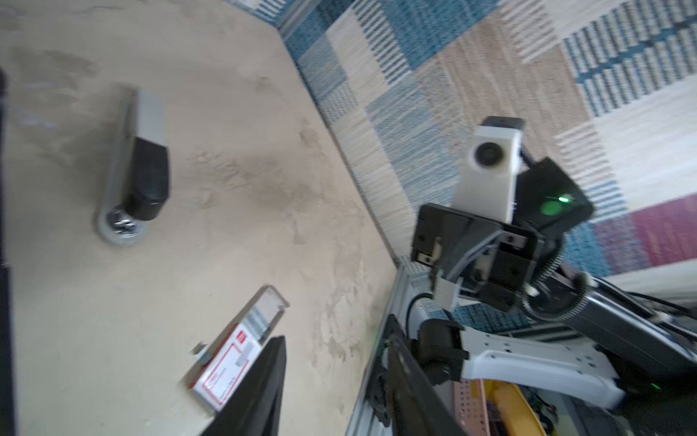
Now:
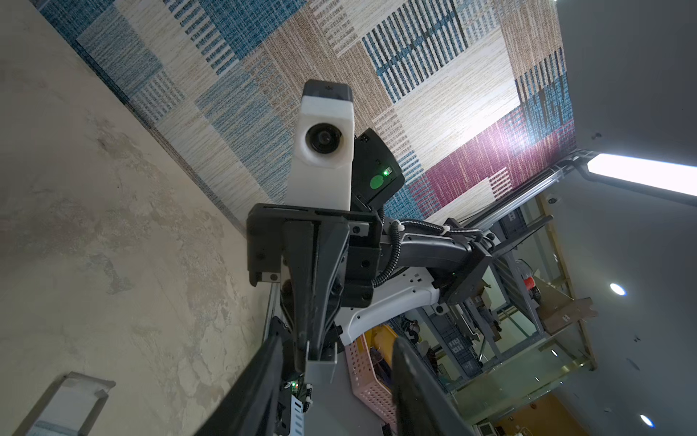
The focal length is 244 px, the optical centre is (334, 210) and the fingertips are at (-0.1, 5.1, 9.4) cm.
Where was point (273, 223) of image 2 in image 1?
[437, 213]
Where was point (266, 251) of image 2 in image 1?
[426, 235]
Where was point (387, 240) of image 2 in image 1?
[566, 283]
